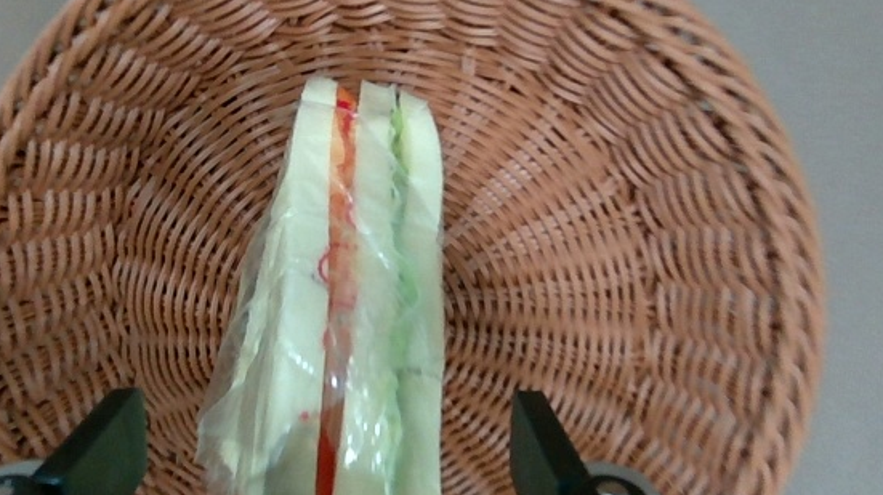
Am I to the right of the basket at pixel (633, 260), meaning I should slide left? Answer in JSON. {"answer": false}
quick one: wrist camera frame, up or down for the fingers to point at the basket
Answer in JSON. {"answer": "up"}
